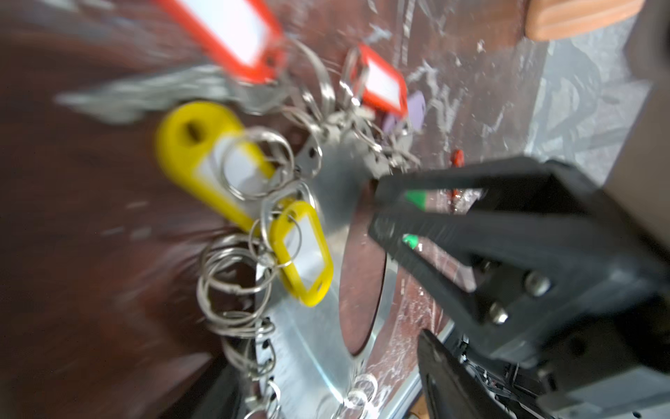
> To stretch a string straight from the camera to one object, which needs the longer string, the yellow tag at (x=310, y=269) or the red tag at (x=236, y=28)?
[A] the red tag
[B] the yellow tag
B
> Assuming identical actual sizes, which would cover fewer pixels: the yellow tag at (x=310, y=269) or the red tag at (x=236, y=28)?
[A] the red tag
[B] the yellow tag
B
